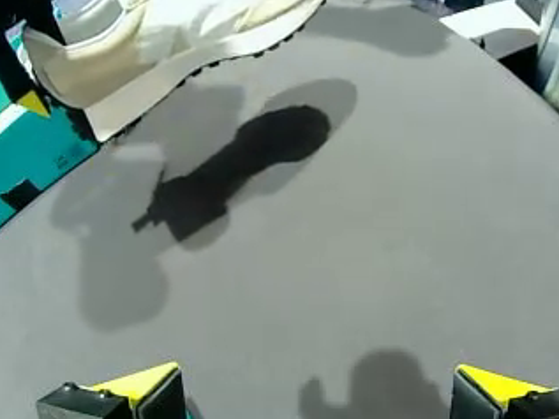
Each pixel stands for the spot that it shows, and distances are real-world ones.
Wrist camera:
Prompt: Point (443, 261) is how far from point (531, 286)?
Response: 10.5 centimetres

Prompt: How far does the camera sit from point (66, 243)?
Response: 46.3 centimetres

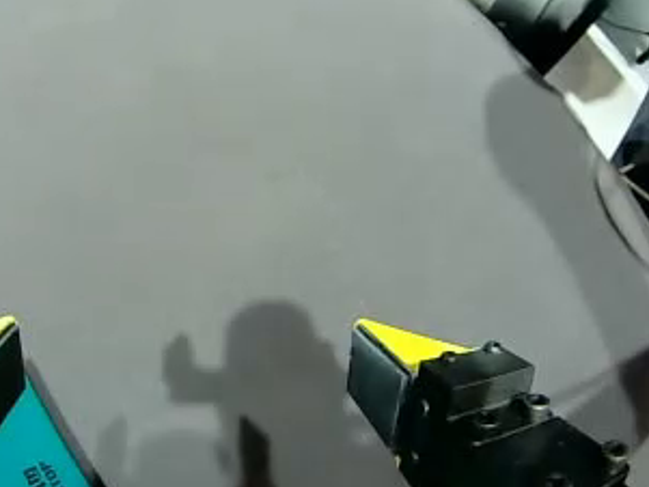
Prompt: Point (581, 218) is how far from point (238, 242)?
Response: 36.5 centimetres

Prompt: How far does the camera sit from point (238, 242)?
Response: 37.1 centimetres

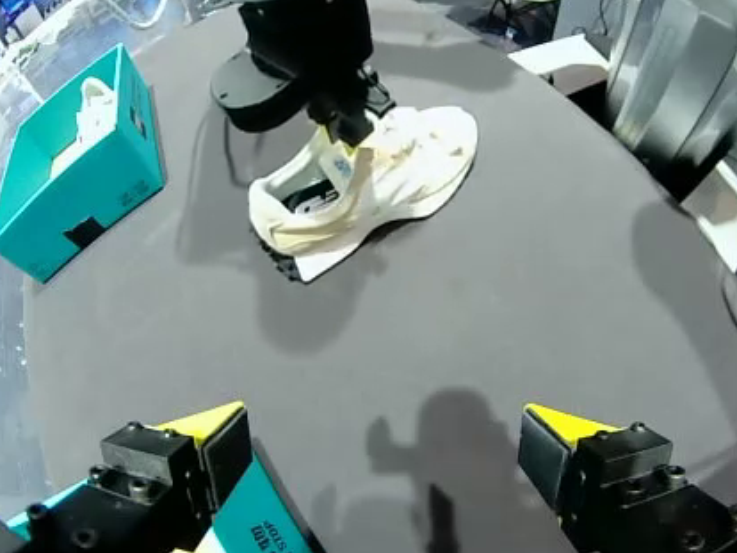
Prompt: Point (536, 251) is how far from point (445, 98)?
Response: 27.6 centimetres

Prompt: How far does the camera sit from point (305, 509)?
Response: 31.1 centimetres

